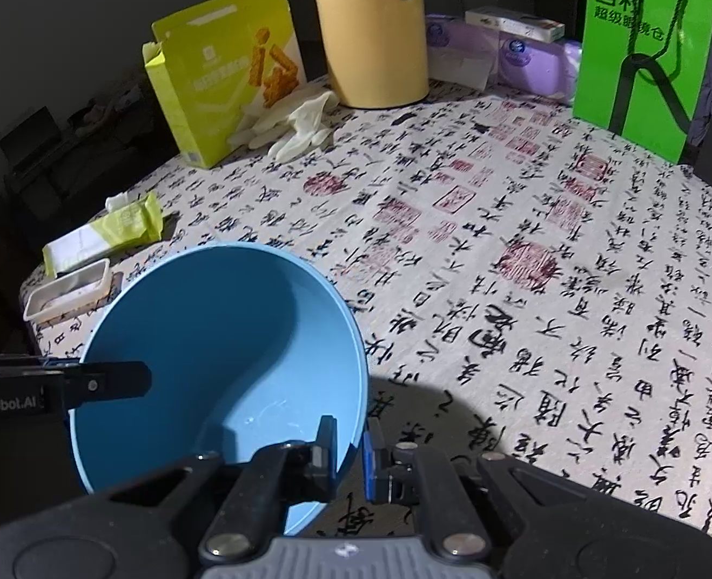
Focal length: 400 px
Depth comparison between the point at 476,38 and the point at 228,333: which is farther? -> the point at 476,38
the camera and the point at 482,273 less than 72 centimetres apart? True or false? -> true
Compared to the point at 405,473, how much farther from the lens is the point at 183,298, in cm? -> approx. 9.8 centimetres
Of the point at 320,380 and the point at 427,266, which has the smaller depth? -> the point at 320,380
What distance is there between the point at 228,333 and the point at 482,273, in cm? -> approx. 20.0 centimetres
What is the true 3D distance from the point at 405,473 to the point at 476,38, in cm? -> approx. 64.3 centimetres
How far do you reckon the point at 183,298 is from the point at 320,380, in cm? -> approx. 8.0 centimetres
